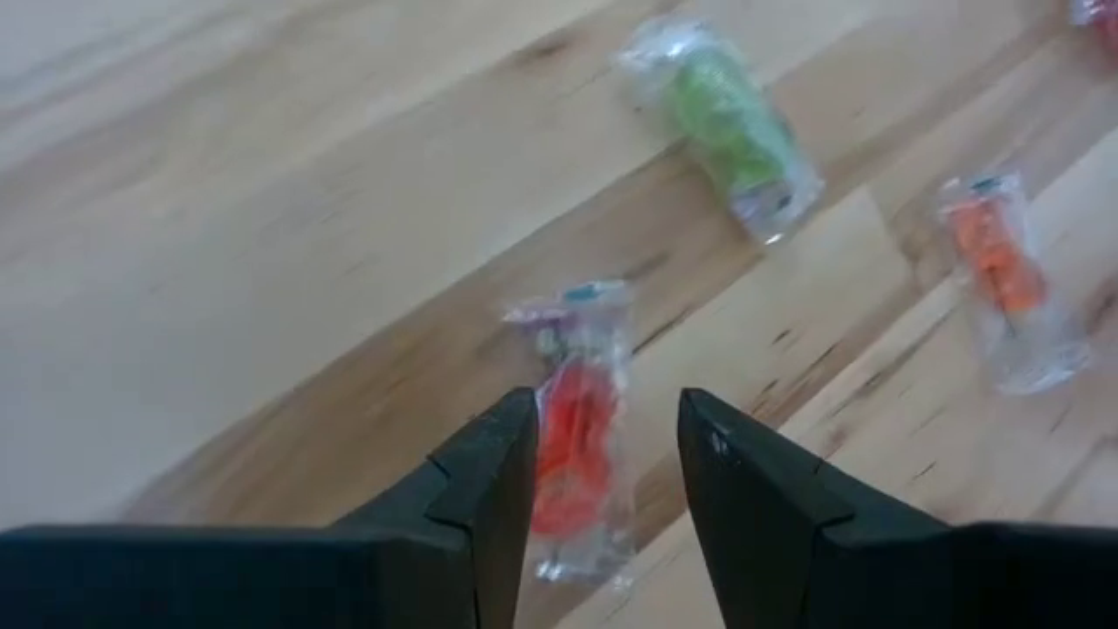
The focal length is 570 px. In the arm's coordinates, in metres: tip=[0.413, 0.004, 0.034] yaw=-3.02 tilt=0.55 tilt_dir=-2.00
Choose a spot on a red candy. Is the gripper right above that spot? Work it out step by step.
Red candy: at (573, 425)
Going straight down, the gripper lands at: (555, 409)
Offset right in the picture ≈ 0.006 m
Offset up in the picture ≈ -0.004 m
Picture right, in the arm's axes = (cos(yaw), sin(yaw)) = (cos(-3.02), sin(-3.02)) = (-0.993, -0.121)
Picture up, in the arm's axes = (-sin(yaw), cos(yaw)) = (0.121, -0.993)
Move = offset right × picture right + offset up × picture up = 0.006 × (-0.993, -0.121) + (-0.004) × (0.121, -0.993) = (-0.006, 0.003) m
Goal = tip + move = (0.413, 0.004) + (-0.006, 0.003) = (0.407, 0.007) m
Distance to move = √((-0.006)² + 0.003²) = 0.007 m
Lined up (within 0.02 m)? 0.007 < 0.02, so yes
